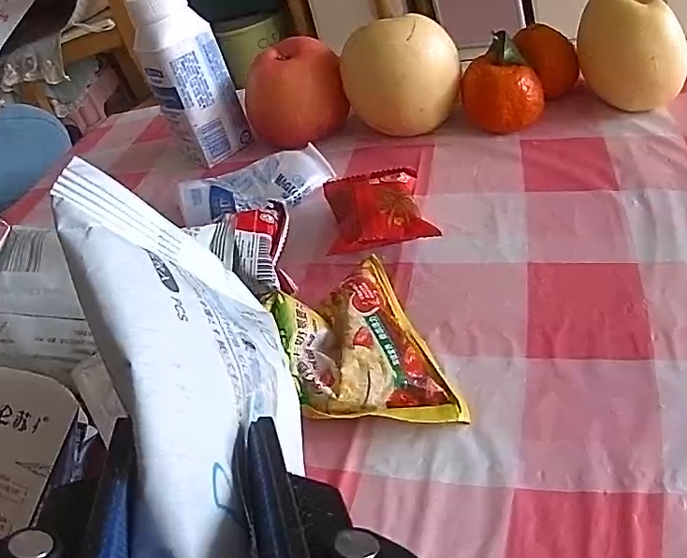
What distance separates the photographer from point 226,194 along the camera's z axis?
1.043ft

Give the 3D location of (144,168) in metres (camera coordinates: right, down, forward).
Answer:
(-0.156, -0.089, 0.432)

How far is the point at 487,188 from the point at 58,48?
1.35 metres

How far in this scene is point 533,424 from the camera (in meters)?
0.20

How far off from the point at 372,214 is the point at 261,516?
196 millimetres

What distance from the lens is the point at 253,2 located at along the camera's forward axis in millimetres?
1427

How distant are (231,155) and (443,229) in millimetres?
187

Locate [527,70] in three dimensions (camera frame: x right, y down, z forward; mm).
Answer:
(119, -125, 326)

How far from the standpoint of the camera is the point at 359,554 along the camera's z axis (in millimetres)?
78

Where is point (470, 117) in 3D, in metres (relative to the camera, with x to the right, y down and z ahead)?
(0.085, -0.101, 0.351)

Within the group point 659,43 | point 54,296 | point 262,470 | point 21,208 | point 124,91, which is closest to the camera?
point 262,470

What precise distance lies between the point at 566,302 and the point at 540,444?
0.231ft

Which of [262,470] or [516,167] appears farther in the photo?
[516,167]

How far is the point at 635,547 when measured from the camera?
15.4 centimetres

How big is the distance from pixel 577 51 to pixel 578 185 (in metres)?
0.12

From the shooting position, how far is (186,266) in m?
0.14

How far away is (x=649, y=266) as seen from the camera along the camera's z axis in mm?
240

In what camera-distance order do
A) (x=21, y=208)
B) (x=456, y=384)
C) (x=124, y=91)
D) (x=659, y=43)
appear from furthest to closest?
(x=124, y=91), (x=21, y=208), (x=659, y=43), (x=456, y=384)

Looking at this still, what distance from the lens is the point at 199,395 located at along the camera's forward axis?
0.11 meters

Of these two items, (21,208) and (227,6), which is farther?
(227,6)

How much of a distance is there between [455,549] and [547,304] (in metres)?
0.11

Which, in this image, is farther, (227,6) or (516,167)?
(227,6)

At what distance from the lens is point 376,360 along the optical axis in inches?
8.07
